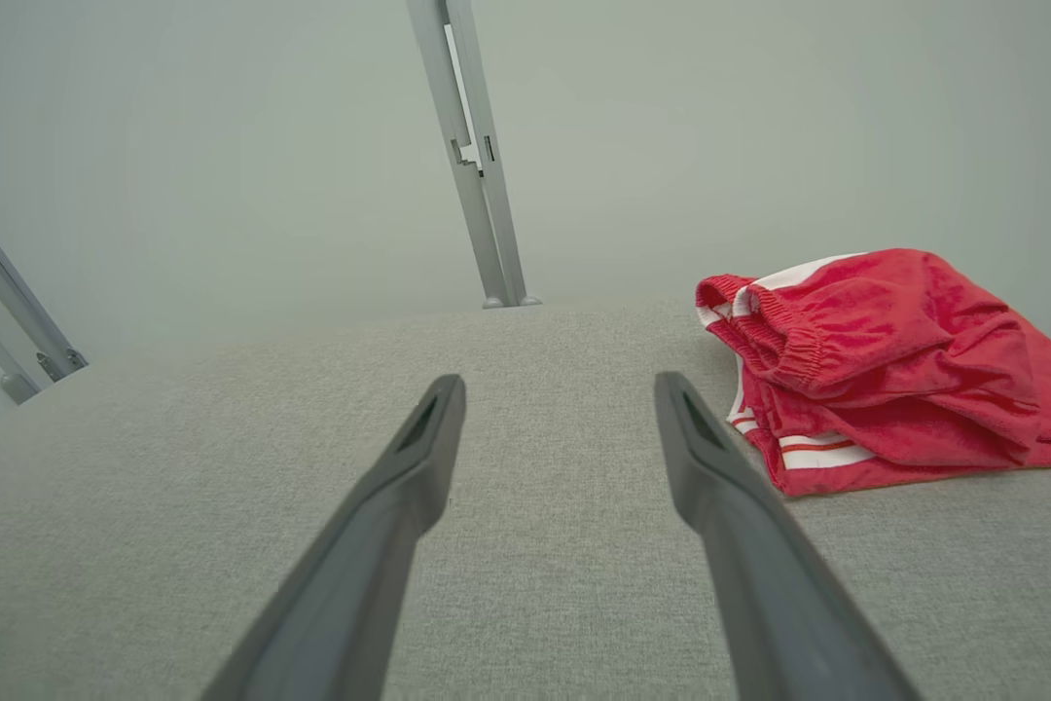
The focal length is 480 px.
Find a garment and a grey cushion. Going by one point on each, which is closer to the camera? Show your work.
Garment: at (908, 386), depth: about 23.3 cm
Grey cushion: at (129, 509), depth: about 32.8 cm
Comparison: 23.3 < 32.8
Answer: garment
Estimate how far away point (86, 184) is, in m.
0.817
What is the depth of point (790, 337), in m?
0.245
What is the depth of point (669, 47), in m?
0.605
